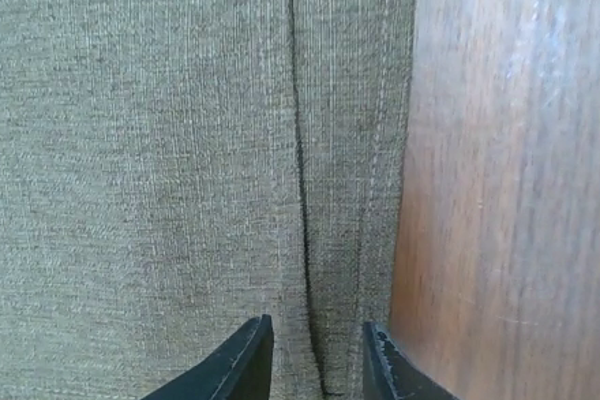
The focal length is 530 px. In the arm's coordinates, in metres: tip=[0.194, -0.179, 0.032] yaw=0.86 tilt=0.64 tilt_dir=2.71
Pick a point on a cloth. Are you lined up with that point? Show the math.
Cloth: pixel (153, 144)
Where the gripper would land, going straight down: (330, 309)
Error right in the image ≈ -0.055 m
Error up in the image ≈ 0.050 m
Image right, in the arm's axes = (cos(yaw), sin(yaw)) = (cos(0.86), sin(0.86)) = (0.652, 0.758)
Image up, in the arm's axes = (-sin(yaw), cos(yaw)) = (-0.758, 0.652)
Move = error right · image right + error up · image up = -0.055 · (0.652, 0.758) + 0.050 · (-0.758, 0.652) = (-0.074, -0.009) m
New position = tip + move = (0.194, -0.179) + (-0.074, -0.009) = (0.120, -0.188) m
Distance to move = √((-0.074)² + (-0.009)²) = 0.075 m
Lined up (within 0.02 m)? 0.075 ≥ 0.02, so no
